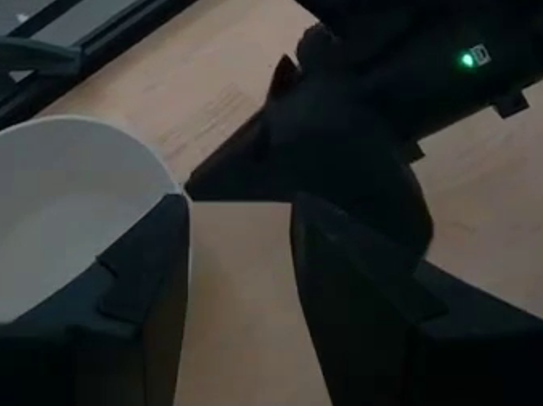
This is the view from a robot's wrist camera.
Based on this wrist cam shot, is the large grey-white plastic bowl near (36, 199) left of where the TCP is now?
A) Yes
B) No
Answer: A)
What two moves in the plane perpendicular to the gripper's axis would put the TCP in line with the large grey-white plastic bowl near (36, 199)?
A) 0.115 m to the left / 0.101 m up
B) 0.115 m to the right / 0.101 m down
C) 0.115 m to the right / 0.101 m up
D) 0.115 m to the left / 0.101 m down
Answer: D)
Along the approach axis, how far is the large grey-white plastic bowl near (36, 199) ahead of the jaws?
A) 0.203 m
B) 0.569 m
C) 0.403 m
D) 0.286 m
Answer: A)
